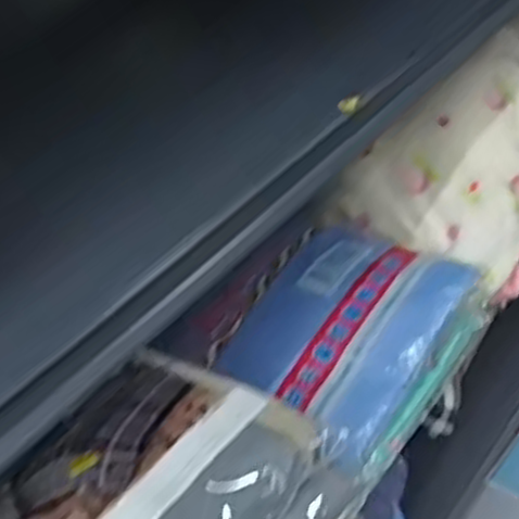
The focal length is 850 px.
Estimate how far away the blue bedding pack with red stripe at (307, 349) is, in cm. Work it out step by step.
Edges: (239, 266), (437, 399)
Real size ≈ 24.4 cm
Size in pixels = √((437 − 239)² + (399 − 266)²) = 239 px
Depth = focal length × real size ÷ size in pixels = 850 × 24.4 ÷ 239 = 86.8 cm
